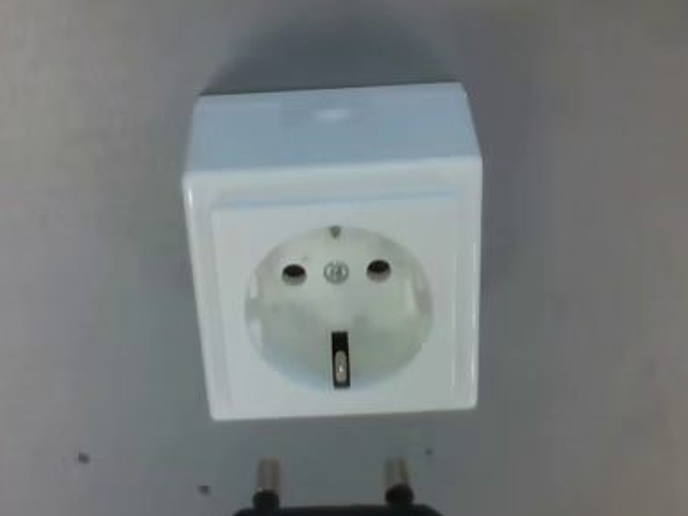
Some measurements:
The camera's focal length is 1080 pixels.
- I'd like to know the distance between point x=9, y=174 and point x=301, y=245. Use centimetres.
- 8.0 cm.
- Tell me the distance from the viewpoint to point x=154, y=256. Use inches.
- 10.8 in.
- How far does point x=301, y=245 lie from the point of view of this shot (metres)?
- 0.236 m.
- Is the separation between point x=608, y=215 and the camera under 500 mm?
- Yes.
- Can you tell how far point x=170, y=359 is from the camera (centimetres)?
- 28.8 cm.
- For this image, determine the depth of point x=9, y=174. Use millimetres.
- 264 mm.
